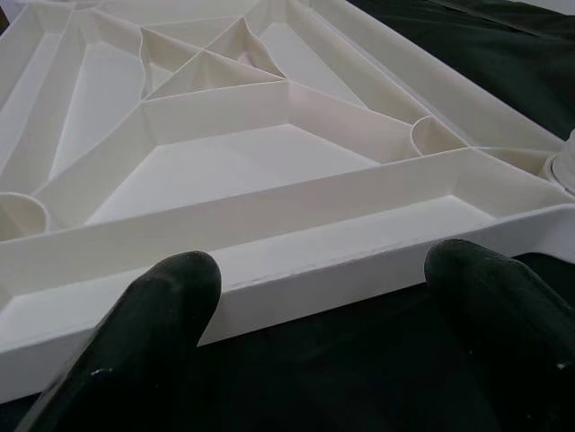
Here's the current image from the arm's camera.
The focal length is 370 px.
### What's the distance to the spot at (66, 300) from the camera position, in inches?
5in

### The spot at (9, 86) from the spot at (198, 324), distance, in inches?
9in

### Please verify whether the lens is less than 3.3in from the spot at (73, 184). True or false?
false

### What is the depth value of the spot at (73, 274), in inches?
5in

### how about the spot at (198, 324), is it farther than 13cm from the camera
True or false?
false

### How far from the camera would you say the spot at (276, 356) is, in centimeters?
13cm

